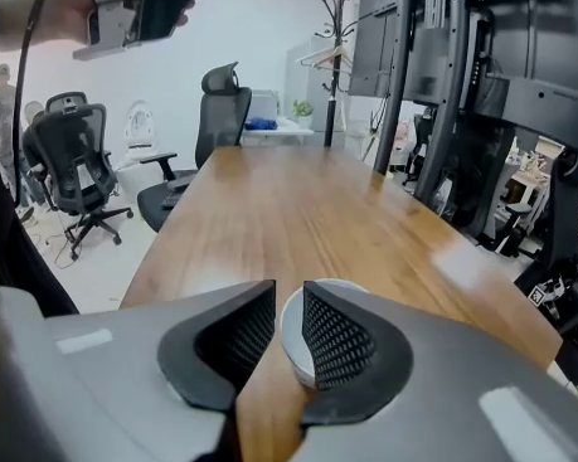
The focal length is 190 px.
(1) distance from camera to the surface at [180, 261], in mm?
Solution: about 238 mm
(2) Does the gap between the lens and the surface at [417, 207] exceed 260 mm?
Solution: yes
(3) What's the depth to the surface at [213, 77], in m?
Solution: about 0.751 m
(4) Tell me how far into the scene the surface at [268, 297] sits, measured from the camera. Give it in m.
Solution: about 0.106 m
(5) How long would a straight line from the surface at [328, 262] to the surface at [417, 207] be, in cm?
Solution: about 29.5 cm
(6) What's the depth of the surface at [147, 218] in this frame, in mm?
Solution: about 730 mm
